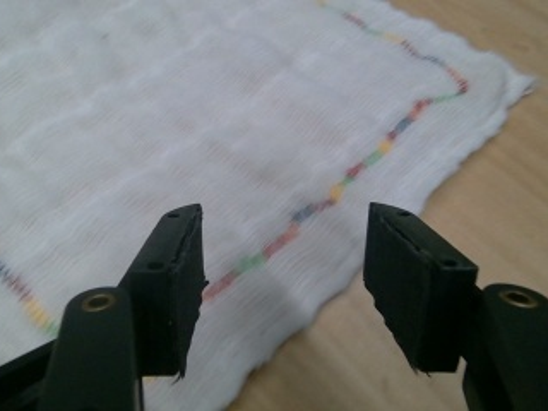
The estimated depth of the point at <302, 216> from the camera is 158 millimeters.
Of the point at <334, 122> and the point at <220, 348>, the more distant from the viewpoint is the point at <334, 122>.
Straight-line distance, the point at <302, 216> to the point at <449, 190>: 70 millimeters.
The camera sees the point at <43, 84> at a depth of 174 millimeters.
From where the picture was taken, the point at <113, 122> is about 169 millimeters away.
